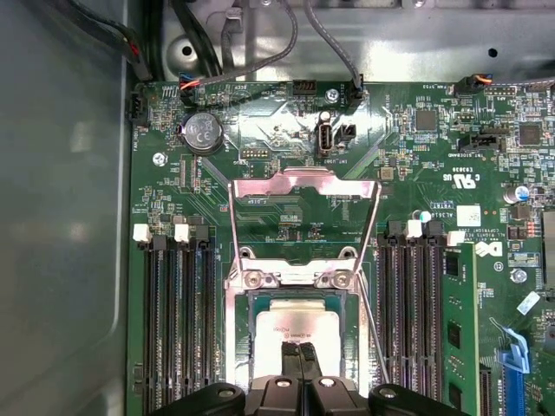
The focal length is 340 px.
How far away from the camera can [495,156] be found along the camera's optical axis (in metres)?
0.19

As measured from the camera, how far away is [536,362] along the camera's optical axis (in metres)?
0.16

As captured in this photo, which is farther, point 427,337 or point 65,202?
point 427,337

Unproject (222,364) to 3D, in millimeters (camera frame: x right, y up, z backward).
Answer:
(-29, -80, -180)

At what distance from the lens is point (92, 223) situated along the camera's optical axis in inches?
6.09

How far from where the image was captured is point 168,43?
0.678 ft

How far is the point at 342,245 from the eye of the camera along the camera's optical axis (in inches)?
7.30

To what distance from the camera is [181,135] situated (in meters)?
0.18

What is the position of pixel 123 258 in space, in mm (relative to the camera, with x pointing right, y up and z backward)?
(-82, -25, -181)

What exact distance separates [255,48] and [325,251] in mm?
129

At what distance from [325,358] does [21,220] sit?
143mm

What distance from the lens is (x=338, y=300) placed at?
178 millimetres

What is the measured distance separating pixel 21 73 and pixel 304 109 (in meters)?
0.13

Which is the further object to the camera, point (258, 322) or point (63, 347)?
point (258, 322)

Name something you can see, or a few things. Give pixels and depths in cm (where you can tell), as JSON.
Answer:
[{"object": "cpu cover", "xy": [303, 183]}, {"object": "green motherboard", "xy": [416, 172], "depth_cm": 18.8}]

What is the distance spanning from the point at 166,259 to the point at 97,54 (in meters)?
0.10

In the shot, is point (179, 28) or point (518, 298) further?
point (179, 28)

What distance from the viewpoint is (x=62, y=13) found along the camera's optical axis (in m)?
0.12
